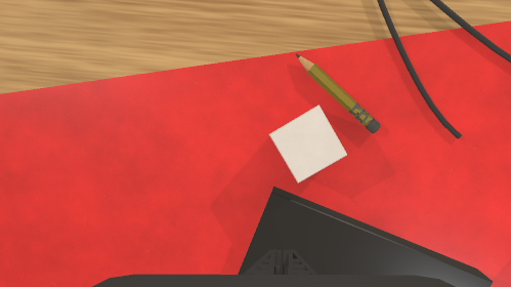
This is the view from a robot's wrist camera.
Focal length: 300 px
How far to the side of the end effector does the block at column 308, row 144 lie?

1.7 centimeters to the right

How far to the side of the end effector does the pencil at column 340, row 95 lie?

4.4 centimeters to the right

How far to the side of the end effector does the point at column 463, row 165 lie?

15.2 centimeters to the right

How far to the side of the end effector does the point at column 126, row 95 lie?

13.8 centimeters to the left

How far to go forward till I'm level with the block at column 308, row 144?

9.3 centimeters

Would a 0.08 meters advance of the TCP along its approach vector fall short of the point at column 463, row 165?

yep

